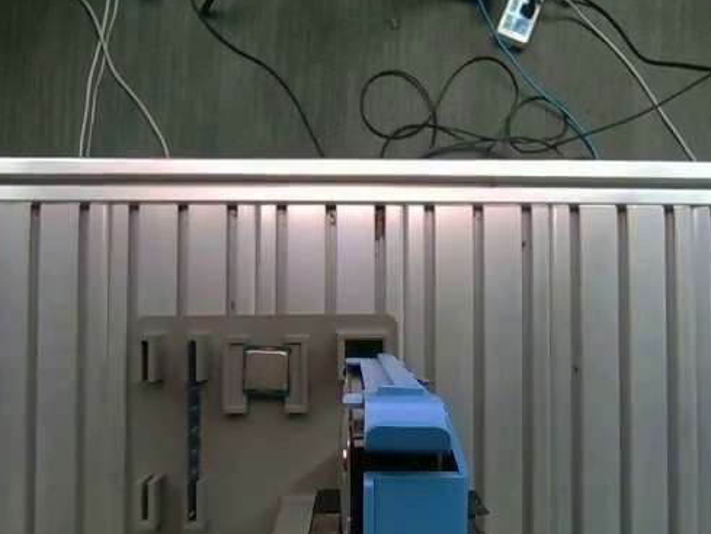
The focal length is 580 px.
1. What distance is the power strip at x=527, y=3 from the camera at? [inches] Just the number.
53.0
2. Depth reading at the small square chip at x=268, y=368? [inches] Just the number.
17.4
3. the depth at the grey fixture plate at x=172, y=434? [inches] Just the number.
17.7
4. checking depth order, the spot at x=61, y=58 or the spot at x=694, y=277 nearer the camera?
spot at x=694, y=277
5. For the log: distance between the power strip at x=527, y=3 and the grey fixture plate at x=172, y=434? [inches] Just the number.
50.4
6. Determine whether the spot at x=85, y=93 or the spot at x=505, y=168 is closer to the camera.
spot at x=505, y=168
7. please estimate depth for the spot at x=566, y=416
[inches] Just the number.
18.3
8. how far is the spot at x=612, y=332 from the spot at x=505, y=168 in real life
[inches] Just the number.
6.3
